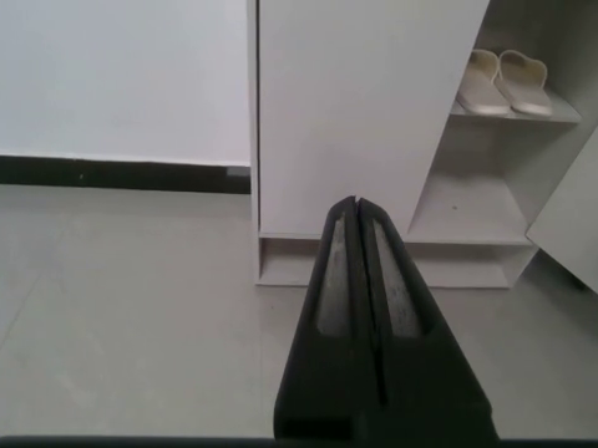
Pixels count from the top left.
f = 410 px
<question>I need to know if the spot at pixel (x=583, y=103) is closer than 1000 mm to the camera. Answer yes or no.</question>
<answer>yes</answer>
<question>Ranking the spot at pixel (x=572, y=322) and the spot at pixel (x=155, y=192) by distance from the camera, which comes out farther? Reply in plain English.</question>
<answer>Of the spot at pixel (x=572, y=322) and the spot at pixel (x=155, y=192), the one farther from the camera is the spot at pixel (x=155, y=192).</answer>
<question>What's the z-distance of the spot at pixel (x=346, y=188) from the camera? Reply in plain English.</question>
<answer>Measured from the camera, the spot at pixel (x=346, y=188) is 588 mm away.</answer>
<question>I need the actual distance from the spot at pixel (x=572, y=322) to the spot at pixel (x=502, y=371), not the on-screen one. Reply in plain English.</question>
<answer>Taking depth into account, the spot at pixel (x=572, y=322) and the spot at pixel (x=502, y=371) are 203 mm apart.</answer>
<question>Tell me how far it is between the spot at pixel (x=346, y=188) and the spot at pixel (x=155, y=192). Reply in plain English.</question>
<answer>The spot at pixel (x=155, y=192) lies at a distance from the spot at pixel (x=346, y=188) of about 510 mm.</answer>
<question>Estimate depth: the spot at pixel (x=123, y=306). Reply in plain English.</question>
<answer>Relative to the camera, the spot at pixel (x=123, y=306) sits at a depth of 722 mm.</answer>
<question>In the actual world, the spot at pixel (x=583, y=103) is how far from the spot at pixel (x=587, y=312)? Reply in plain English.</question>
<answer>The direct distance between the spot at pixel (x=583, y=103) and the spot at pixel (x=587, y=312) works out to 425 mm.</answer>
